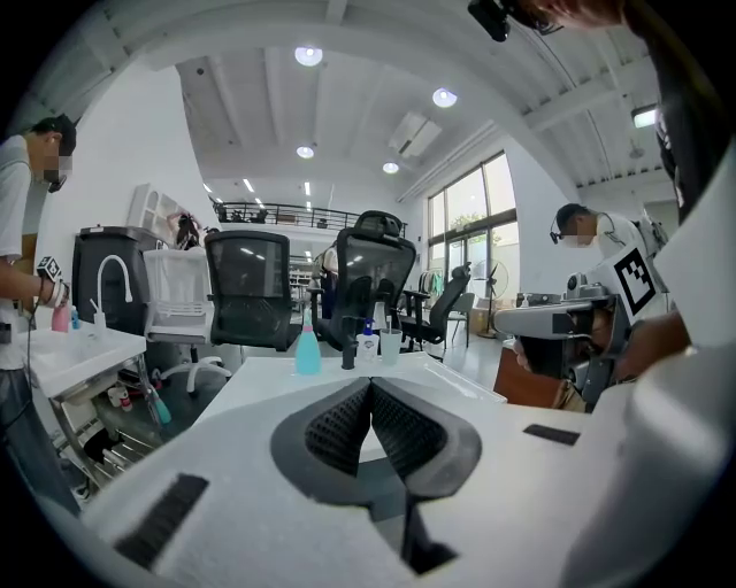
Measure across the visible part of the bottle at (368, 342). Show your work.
True size ≈ 14.5 cm
Endpoints: (368, 319), (368, 362)
Apparent size = 362 − 319 = 43 px
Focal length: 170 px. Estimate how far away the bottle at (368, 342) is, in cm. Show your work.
Depth = focal length × true size ÷ apparent size = 170 × 14.5 ÷ 43 = 57.3 cm
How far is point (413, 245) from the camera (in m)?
1.019
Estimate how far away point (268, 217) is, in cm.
509.2
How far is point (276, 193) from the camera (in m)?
4.903
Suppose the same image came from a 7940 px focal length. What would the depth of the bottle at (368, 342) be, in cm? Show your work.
Depth = focal length × true size ÷ apparent size = 7940 × 14.5 ÷ 43 = 2677.4 cm
